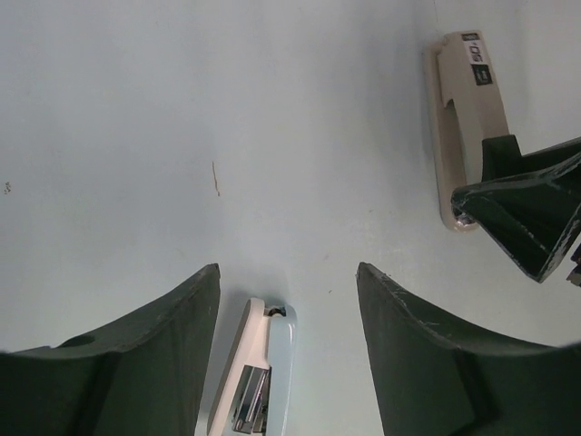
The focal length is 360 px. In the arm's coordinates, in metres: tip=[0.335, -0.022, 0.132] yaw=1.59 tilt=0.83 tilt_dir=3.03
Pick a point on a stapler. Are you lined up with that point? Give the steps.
Stapler: at (252, 397)
Spot straight below the gripper: (267, 234)
Error right in the image ≈ -0.013 m
Error up in the image ≈ -0.117 m
Image right, in the arm's axes = (cos(yaw), sin(yaw)) = (cos(1.59), sin(1.59)) = (-0.019, 1.000)
Image up, in the arm's axes = (-sin(yaw), cos(yaw)) = (-1.000, -0.019)
Move = error right × image right + error up × image up = -0.013 × (-0.019, 1.000) + (-0.117) × (-1.000, -0.019) = (0.117, -0.011) m
New position = tip + move = (0.335, -0.022) + (0.117, -0.011) = (0.452, -0.033) m
Distance to move = √(0.117² + (-0.011)²) = 0.118 m
Lined up (within 0.02 m)? 0.118 ≥ 0.02, so no
